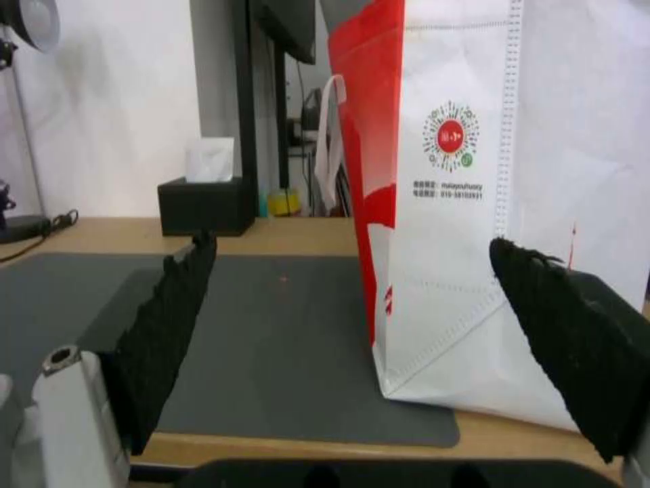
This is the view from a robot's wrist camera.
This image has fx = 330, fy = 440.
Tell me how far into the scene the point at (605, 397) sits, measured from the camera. 8.0 cm.
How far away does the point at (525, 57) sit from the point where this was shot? 26.5 cm.
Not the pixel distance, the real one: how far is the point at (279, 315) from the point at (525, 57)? 37.2 cm.
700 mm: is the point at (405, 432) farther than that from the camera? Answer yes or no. No.
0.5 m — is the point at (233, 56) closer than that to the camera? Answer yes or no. No.
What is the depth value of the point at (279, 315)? 48.6 cm.
